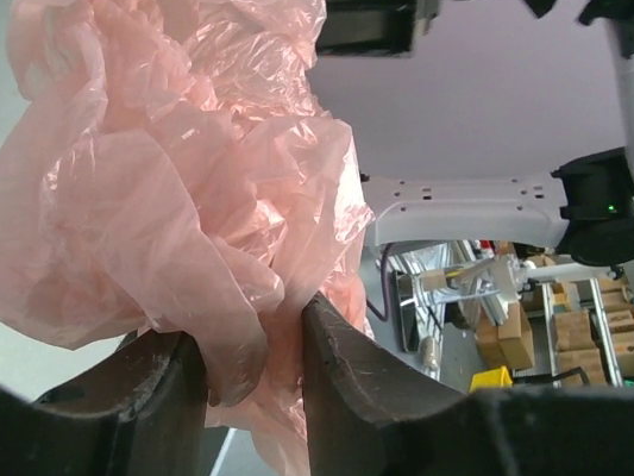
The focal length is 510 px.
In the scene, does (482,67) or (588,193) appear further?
(482,67)

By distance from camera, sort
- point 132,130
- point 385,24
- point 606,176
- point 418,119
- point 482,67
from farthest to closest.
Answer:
point 418,119 → point 482,67 → point 606,176 → point 385,24 → point 132,130

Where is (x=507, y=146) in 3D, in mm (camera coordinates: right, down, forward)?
(284, -138, 806)

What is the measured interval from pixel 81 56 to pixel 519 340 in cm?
442.0

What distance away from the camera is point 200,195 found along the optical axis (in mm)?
116

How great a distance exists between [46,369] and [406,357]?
682mm

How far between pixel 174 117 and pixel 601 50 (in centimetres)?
72.9

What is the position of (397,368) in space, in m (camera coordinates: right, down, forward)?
(0.013, 0.021, 0.087)

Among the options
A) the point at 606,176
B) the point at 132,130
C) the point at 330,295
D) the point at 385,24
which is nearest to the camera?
the point at 132,130

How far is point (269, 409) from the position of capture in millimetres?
132

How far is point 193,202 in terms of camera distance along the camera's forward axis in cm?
10.5

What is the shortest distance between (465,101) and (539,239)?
1.039ft

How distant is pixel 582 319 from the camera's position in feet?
14.10

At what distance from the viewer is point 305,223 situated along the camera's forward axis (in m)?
0.13

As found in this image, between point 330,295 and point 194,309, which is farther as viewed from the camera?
point 330,295

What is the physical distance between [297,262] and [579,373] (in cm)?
441.0

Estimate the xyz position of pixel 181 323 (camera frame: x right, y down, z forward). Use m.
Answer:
(-0.028, 0.018, 0.104)

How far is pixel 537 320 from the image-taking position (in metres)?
4.45

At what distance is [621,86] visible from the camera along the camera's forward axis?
0.39 metres

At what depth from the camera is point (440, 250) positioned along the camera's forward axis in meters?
1.24

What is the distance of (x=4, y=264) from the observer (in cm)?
11.0

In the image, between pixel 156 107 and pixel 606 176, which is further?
pixel 606 176

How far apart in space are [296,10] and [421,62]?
655 millimetres
